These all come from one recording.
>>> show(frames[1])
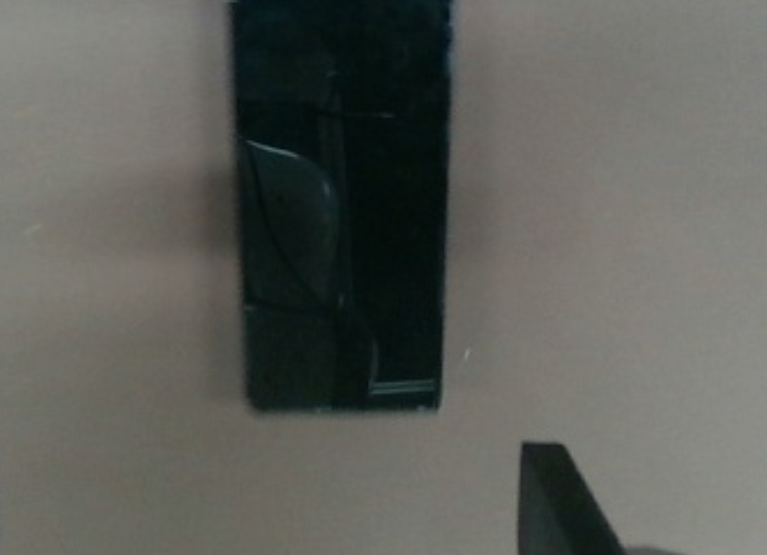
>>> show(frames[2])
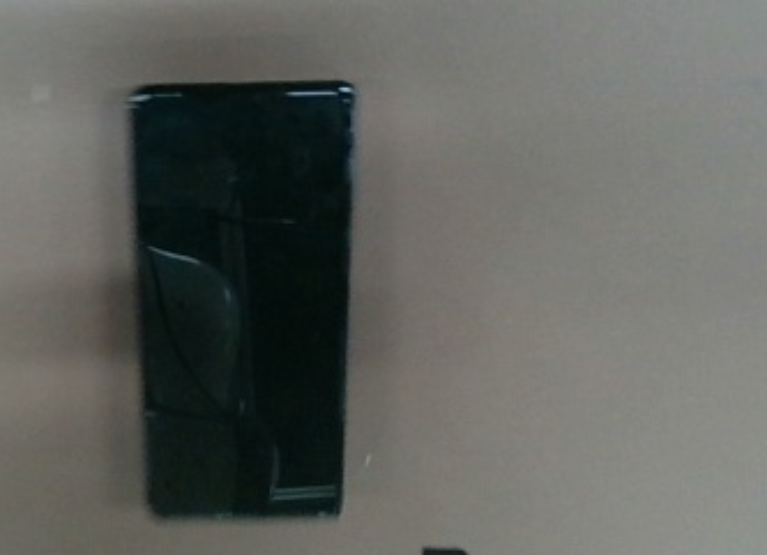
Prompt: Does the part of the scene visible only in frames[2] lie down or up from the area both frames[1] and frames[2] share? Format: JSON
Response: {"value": "up"}

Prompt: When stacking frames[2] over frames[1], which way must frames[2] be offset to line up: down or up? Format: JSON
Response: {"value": "up"}

